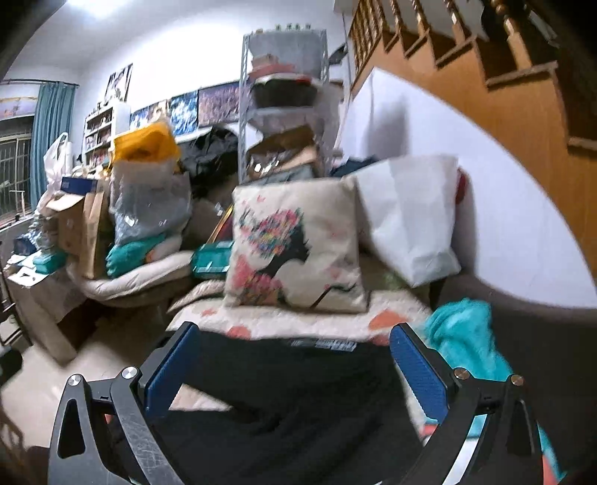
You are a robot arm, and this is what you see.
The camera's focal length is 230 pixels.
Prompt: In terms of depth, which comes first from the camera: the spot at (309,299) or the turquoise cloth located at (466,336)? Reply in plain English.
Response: Should be the turquoise cloth located at (466,336).

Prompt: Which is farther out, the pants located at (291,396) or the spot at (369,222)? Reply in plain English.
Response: The spot at (369,222) is further.

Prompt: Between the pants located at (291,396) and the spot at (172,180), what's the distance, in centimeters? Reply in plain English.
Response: 95.0 cm

